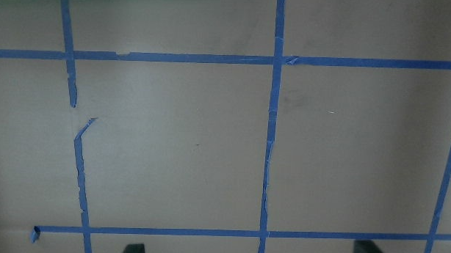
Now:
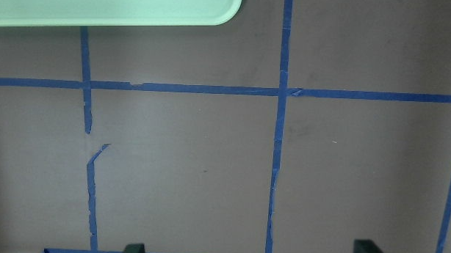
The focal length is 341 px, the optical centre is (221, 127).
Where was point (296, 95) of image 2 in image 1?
[292, 63]
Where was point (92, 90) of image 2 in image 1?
[76, 61]
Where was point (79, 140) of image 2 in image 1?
[65, 114]
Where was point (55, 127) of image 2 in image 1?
[38, 100]
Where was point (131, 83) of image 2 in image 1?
[117, 53]
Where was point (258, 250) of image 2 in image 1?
[253, 223]
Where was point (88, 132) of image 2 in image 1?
[74, 105]
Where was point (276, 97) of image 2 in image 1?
[271, 66]
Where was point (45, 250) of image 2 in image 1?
[36, 227]
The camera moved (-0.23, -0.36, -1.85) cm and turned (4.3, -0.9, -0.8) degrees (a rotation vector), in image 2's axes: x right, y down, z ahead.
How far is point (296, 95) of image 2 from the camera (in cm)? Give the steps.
Match in image 1: (292, 63)
Lens distortion: small
Corrected for the turn = (292, 63) rotated by (-4.3, 0.9, 0.8) degrees = (297, 90)
Disparity in y = 90 - 95 = -5 px, too small to triangulate
Estimated depth ≈ 42.1 cm
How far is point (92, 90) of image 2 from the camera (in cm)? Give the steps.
Match in image 1: (76, 61)
Lens distortion: small
Corrected for the turn = (76, 61) rotated by (-4.3, 0.9, 0.8) degrees = (85, 86)
Disparity in x = 85 - 92 = -7 px, too small to triangulate
Estimated depth ≈ 42.2 cm
